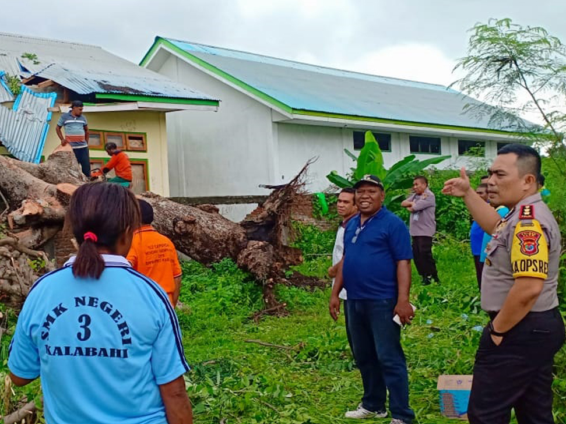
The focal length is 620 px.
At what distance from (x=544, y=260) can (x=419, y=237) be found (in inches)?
280

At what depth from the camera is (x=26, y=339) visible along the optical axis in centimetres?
228

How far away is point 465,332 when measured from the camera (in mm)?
6688

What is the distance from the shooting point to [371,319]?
182 inches

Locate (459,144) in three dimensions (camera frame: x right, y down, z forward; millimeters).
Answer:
(6635, -2558, 23375)

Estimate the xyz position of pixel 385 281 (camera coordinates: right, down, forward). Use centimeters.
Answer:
(77, 52, 460)

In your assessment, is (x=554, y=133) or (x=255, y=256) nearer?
(x=554, y=133)

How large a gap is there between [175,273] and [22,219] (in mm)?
5182

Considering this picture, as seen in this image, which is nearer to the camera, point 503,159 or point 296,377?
point 503,159

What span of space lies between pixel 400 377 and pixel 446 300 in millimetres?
4165

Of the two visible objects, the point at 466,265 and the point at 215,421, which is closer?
the point at 215,421

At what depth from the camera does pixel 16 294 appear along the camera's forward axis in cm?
734

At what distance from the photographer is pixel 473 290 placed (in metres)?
8.28

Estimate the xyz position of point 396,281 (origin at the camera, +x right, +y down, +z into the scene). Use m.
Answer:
(0.85, 0.52, 4.64)

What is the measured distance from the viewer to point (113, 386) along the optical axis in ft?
6.95

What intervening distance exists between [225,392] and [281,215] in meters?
5.26

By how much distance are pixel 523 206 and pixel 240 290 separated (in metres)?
6.89

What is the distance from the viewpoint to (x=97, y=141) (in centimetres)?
1522

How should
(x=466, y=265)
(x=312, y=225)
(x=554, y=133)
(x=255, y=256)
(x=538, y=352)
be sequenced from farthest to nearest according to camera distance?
1. (x=312, y=225)
2. (x=466, y=265)
3. (x=255, y=256)
4. (x=554, y=133)
5. (x=538, y=352)

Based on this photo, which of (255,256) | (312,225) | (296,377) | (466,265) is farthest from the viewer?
(312,225)

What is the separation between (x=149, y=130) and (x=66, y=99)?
2.51 metres

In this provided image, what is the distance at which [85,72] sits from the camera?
1573 centimetres

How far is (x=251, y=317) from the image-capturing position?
8982 mm
